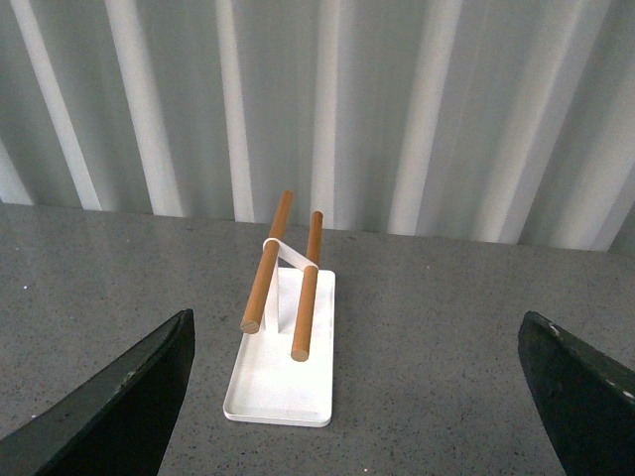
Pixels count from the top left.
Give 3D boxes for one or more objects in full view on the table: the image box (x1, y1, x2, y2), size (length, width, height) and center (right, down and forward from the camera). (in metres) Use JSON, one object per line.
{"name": "white stand with wooden bars", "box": [223, 190, 335, 426], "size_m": [0.253, 0.107, 0.141], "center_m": [-0.031, 0.061, 0.448]}

